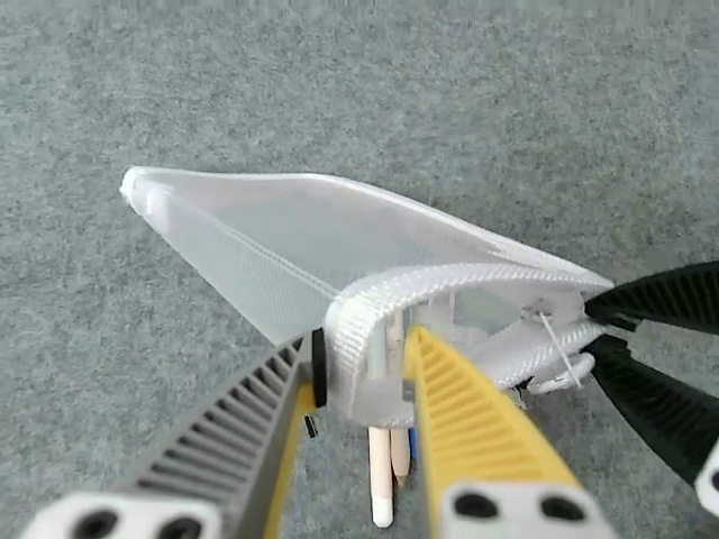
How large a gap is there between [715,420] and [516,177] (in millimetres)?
211

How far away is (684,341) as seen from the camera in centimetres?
31.0

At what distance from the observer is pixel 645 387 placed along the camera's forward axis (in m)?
0.149

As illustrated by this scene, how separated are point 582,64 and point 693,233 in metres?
0.130

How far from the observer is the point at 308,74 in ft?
1.061

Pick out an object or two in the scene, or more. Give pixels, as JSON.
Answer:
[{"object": "pouch", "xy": [338, 240]}]

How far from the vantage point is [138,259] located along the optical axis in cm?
29.2

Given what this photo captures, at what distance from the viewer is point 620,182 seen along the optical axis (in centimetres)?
32.6

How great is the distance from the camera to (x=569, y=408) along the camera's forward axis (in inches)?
11.67

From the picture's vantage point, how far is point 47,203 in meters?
0.294

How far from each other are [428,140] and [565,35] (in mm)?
125

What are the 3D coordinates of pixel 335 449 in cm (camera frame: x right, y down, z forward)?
(-0.7, 10.2, 28.2)

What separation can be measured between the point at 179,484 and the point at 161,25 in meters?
0.319

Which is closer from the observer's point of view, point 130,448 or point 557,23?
point 130,448

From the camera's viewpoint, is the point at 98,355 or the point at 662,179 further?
the point at 662,179

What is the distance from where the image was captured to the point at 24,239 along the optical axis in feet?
0.948

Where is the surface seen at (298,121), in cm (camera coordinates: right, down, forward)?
(-3.1, -8.8, 31.6)
